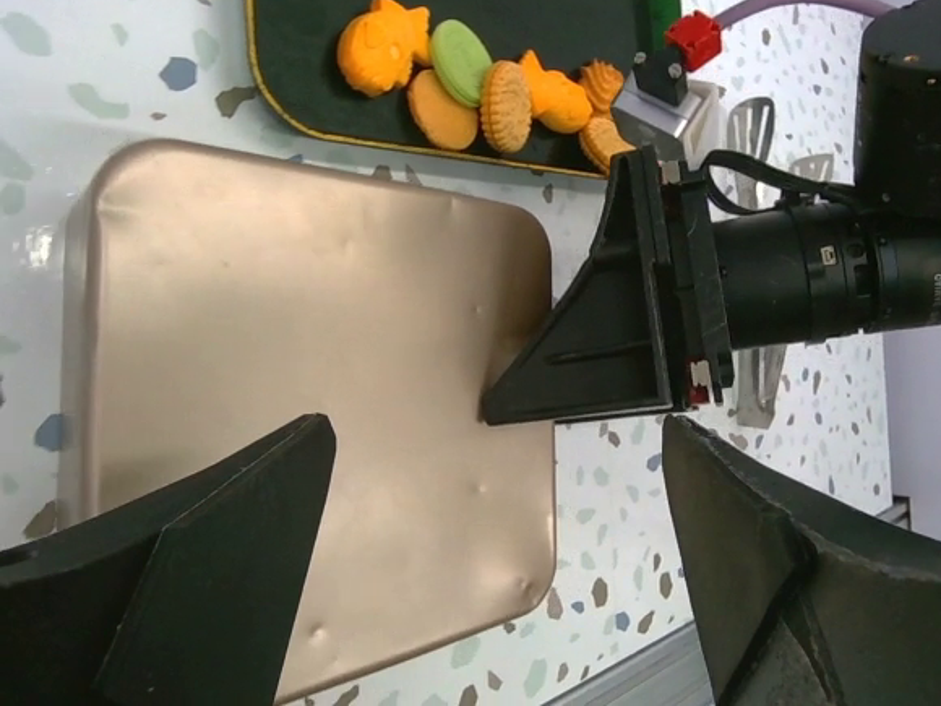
**What's the fingertip-to-target distance if the target is the cookies at (487,81)? Answer in a sentence.**
The distance from the fingertips to the cookies at (487,81) is 23.6 cm.

